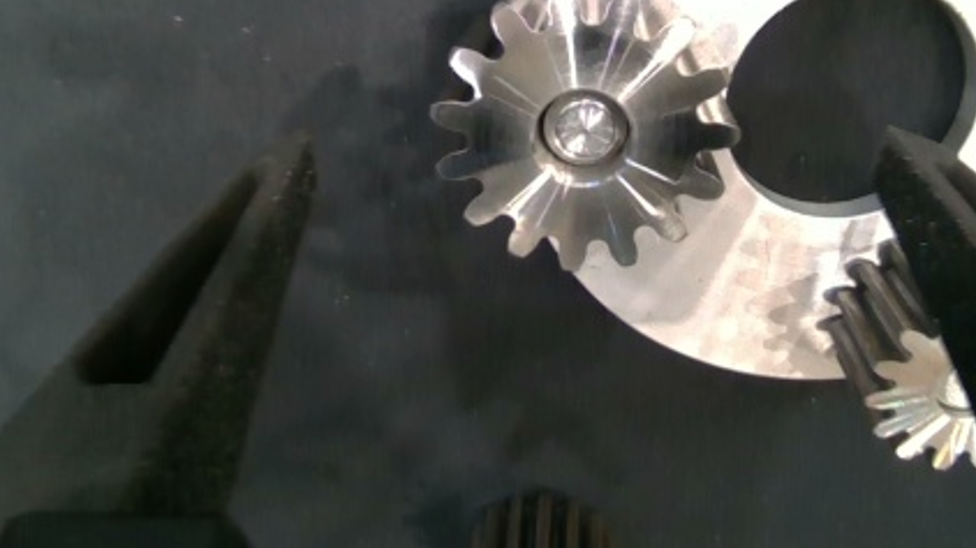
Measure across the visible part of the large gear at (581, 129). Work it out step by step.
Physical size ≈ 4.2 cm
Edges: (513, 218), (675, 8)
Apparent size = √((675 − 513)² + (218 − 8)²) = 265 px
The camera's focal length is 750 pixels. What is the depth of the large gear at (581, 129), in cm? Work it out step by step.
Distance from the camera = focal length × physical size ÷ apparent size = 750 × 4.2 ÷ 265 = 11.9 cm
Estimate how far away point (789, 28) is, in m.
0.150
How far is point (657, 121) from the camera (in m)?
0.116
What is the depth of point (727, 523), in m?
0.210
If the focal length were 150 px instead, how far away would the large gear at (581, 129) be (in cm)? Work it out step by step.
Distance from the camera = focal length × physical size ÷ apparent size = 150 × 4.2 ÷ 265 = 2.4 cm
